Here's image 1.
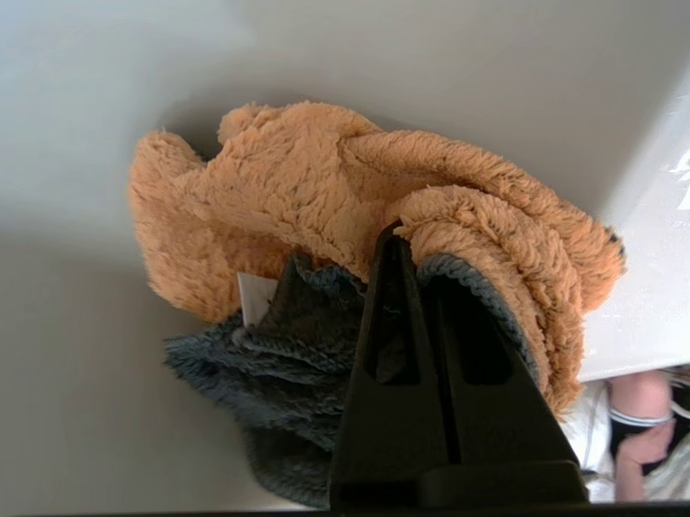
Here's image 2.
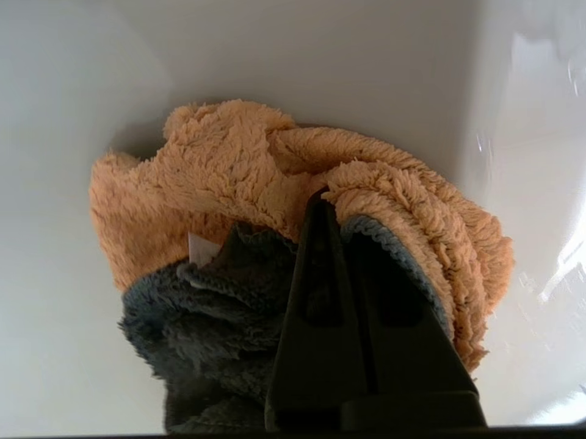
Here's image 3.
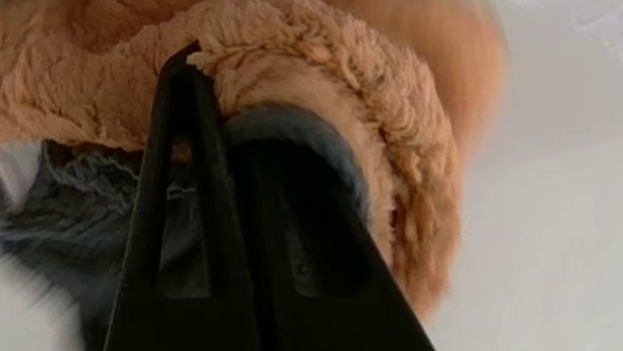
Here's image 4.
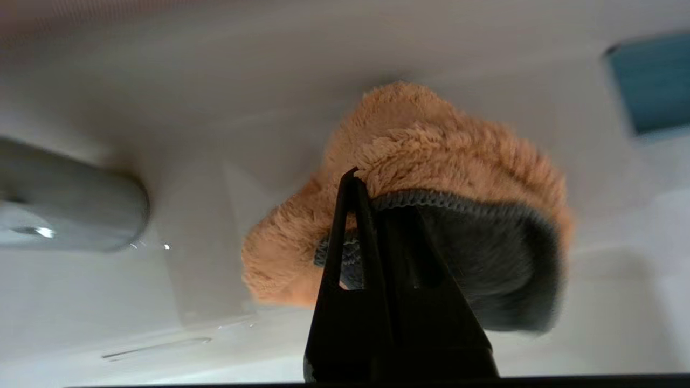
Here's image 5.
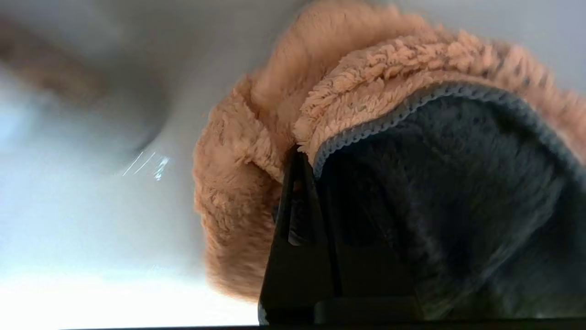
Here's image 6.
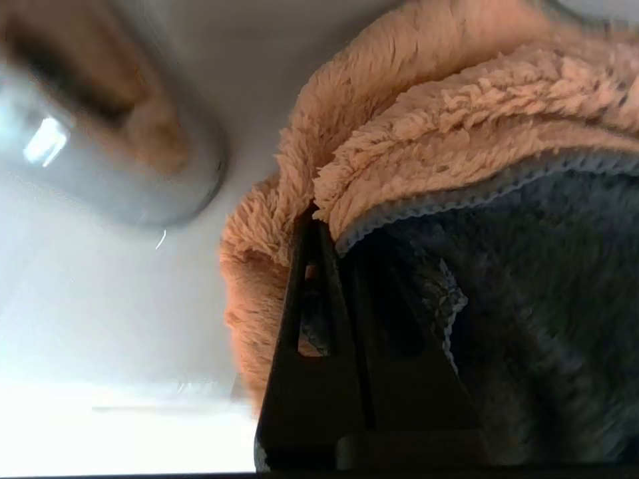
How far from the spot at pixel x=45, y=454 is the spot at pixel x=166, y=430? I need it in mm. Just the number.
66

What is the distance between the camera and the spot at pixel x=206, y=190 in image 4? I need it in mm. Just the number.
207

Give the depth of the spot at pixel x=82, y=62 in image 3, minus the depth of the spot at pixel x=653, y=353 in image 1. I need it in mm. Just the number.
-162

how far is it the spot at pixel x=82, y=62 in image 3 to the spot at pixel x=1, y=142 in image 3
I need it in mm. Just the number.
33

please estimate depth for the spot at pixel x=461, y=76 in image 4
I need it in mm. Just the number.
208

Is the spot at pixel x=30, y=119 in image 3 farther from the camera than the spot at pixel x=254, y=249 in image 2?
yep

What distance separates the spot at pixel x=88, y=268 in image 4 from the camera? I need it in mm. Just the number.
202

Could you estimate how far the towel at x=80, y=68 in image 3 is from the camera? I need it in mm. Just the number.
145

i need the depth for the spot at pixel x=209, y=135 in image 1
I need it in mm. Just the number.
154

